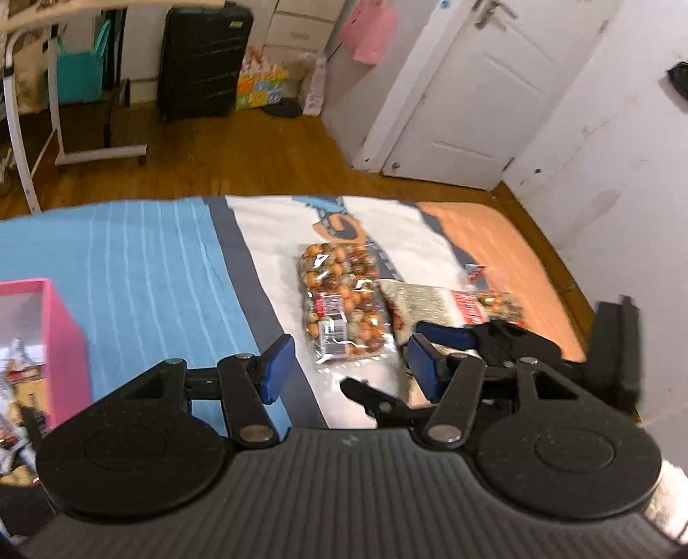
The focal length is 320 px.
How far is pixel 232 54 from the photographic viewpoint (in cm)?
105.0

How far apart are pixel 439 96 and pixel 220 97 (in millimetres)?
943

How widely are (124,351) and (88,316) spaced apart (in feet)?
0.195

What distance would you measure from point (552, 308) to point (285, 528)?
643 mm

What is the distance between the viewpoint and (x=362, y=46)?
42.69 inches

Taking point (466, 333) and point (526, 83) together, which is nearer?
point (466, 333)

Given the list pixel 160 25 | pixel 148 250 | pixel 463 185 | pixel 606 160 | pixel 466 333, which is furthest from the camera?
pixel 463 185

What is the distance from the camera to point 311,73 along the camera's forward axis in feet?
4.692

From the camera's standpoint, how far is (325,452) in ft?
0.183

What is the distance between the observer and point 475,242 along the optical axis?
55.4 centimetres

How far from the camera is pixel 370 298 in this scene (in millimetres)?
375

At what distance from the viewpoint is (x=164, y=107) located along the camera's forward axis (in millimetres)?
1097

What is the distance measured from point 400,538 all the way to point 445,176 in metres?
1.723

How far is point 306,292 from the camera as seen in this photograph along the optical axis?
357 millimetres

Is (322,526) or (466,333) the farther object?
(466,333)

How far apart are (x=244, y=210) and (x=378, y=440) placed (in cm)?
41.3

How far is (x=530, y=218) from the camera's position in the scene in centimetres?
166.3

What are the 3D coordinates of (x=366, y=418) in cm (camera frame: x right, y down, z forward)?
(1.9, 15.6, 30.4)

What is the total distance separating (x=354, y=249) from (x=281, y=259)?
9.0 centimetres

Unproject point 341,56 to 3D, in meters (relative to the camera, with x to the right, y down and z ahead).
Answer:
(-0.032, -1.025, 1.334)

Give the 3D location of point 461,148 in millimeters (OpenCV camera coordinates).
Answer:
(563, -586, 1459)

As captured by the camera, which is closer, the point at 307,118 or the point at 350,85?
the point at 350,85

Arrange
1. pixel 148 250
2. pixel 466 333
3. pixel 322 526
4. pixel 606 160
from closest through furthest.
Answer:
1. pixel 322 526
2. pixel 466 333
3. pixel 148 250
4. pixel 606 160
